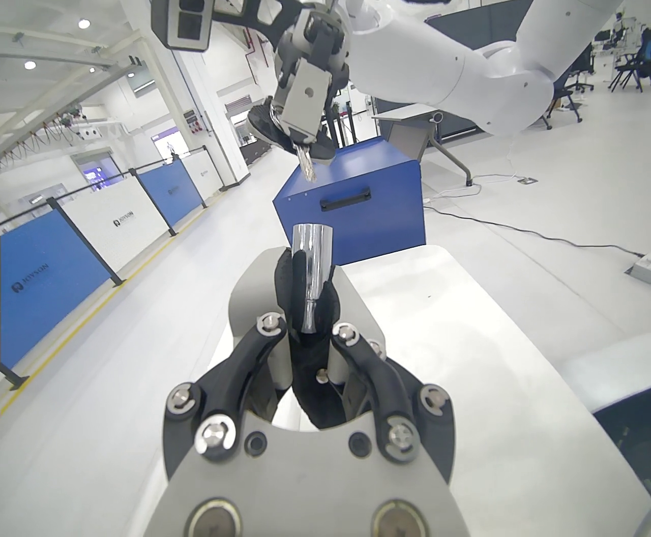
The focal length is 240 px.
The camera is separated from the small silver key near (307, 165) by 13.9 cm.
From the lens, the spot at pixel (219, 319) is about 173.5 cm away.
Looking at the spot at pixel (396, 329) and the spot at pixel (243, 189), the one further back is the spot at pixel (243, 189).
The scene depth at the spot at pixel (319, 517) is 4.7 cm.
